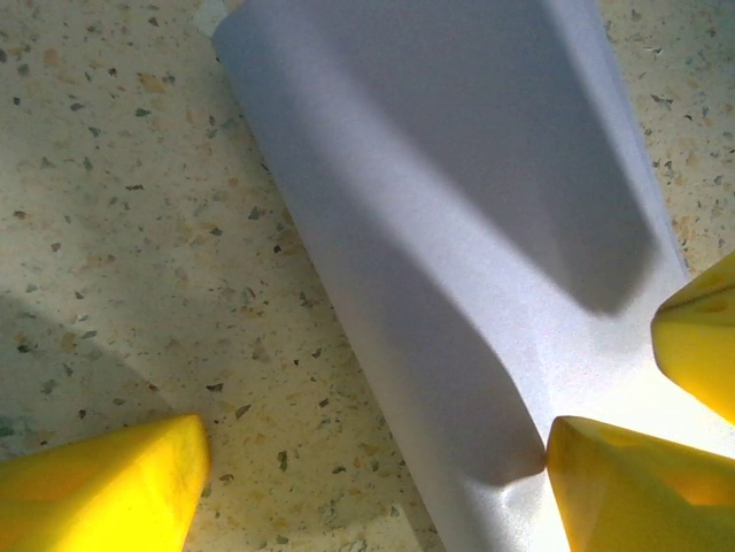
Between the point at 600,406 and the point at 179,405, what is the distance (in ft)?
0.311

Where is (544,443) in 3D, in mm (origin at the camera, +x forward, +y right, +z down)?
(97, 39, 37)

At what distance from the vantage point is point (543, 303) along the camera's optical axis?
98 mm

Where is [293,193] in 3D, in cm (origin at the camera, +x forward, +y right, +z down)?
(8.9, -1.5, -1.6)

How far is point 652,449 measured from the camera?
0.074 metres

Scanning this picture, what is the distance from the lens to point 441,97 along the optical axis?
92 mm

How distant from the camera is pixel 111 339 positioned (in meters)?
0.090

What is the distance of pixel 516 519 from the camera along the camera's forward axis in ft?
0.307

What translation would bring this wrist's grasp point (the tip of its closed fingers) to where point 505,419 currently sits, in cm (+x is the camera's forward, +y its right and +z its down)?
(0.1, 2.8, -0.4)

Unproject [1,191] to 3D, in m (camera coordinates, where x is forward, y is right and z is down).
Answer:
(0.085, -0.070, -0.016)

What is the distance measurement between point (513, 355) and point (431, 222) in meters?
0.034

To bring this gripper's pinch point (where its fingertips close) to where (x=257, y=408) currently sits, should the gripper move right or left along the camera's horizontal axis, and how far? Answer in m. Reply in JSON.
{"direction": "left", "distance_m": 0.025}

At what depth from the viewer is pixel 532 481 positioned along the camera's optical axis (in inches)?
3.73

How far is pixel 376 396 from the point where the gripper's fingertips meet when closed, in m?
0.010

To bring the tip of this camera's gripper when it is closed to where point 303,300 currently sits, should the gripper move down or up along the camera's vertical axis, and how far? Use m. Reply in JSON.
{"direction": "up", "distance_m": 0.029}

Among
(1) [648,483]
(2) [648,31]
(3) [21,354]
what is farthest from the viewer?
(2) [648,31]

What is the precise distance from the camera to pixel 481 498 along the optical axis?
0.302 feet

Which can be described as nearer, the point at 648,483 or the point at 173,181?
the point at 648,483

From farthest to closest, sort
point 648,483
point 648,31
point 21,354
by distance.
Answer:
1. point 648,31
2. point 21,354
3. point 648,483

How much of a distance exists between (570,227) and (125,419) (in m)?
0.104

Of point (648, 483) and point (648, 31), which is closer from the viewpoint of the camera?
point (648, 483)

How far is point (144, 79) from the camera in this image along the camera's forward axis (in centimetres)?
8.9

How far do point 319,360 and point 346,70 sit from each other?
0.197 feet

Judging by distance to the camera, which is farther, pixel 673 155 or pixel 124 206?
pixel 673 155

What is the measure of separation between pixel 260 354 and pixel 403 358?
0.031 m

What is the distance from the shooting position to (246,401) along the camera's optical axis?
0.096 metres
